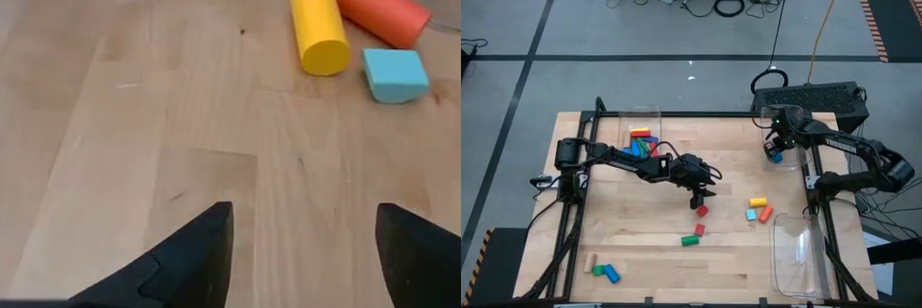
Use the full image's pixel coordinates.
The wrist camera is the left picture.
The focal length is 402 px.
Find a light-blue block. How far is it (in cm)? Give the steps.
Position in the image: (393, 72)
Opposite edges: (395, 50), (395, 103)
Span in the image = 103 − 50 = 53 px
Physical span ≈ 3.2 cm
Depth = focal length × physical span / span in the image = 402 × 3.2 / 53 = 24.3 cm
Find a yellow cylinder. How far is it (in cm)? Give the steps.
Position in the image: (317, 23)
Opposite edges: (294, 31), (341, 21)
Span in the image = √((341 − 294)² + (31 − 21)²) = 48 px
Physical span ≈ 2.8 cm
Depth = focal length × physical span / span in the image = 402 × 2.8 / 48 = 23.4 cm
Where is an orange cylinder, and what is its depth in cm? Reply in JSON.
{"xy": [382, 5], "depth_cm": 25.7}
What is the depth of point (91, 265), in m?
0.163
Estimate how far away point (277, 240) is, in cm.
18.3
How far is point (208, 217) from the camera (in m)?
0.097
